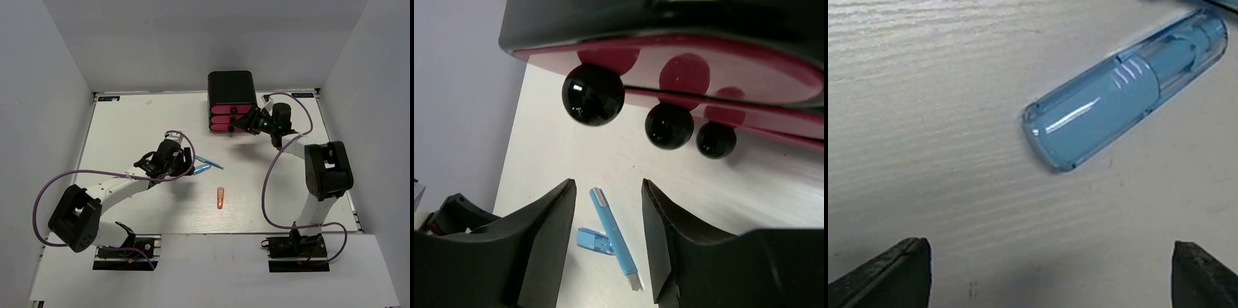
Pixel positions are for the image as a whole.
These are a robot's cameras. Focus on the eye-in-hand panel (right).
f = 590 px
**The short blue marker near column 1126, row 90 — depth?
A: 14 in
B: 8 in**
B: 8 in

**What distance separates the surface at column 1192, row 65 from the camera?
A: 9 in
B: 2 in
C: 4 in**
A: 9 in

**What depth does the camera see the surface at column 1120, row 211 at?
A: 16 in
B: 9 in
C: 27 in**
B: 9 in

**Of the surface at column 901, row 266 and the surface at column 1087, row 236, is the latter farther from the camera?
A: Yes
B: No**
A: Yes

